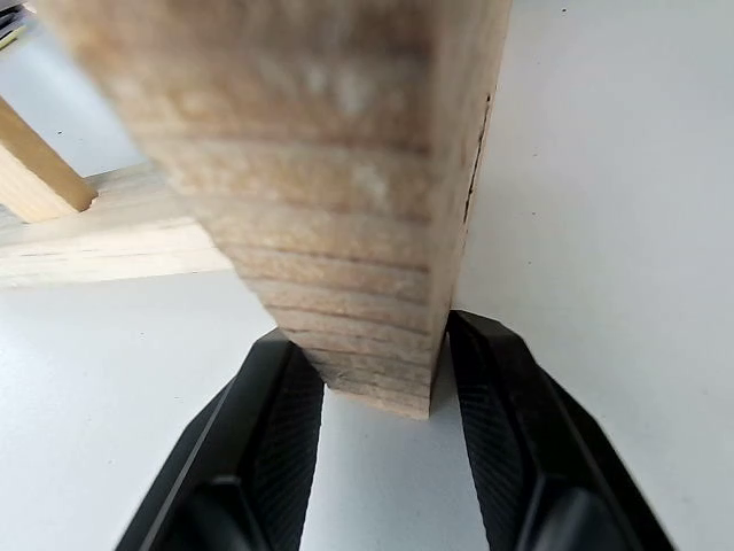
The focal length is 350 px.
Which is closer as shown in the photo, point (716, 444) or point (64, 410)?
point (716, 444)

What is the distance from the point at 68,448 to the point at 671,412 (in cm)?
17.2

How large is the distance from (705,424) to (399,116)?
0.326 ft

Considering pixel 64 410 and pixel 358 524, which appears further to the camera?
pixel 64 410

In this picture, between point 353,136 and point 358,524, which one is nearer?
point 353,136

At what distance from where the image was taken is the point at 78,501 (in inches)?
3.95

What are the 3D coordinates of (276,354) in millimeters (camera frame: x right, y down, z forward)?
(-19, 11, 66)

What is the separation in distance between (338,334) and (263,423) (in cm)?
1.9

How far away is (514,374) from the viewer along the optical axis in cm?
6.2

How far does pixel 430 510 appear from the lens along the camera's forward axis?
8.2cm

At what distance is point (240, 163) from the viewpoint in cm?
4.4

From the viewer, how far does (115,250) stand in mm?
134

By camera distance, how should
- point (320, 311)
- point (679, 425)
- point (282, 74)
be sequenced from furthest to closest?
point (679, 425), point (320, 311), point (282, 74)

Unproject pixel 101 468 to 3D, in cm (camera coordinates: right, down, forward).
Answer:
(-8.3, 5.1, 10.4)

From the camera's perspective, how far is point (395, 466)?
0.088m

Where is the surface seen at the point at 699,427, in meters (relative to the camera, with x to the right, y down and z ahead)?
(0.075, 0.030, 0.080)

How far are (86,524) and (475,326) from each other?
0.395 ft

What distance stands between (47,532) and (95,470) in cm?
2.0

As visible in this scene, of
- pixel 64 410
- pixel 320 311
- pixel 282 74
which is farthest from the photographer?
pixel 64 410

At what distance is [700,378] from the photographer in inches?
3.37

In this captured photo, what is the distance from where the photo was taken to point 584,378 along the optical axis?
0.090 meters

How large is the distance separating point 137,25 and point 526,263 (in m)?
0.102

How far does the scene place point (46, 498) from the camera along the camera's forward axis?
103mm
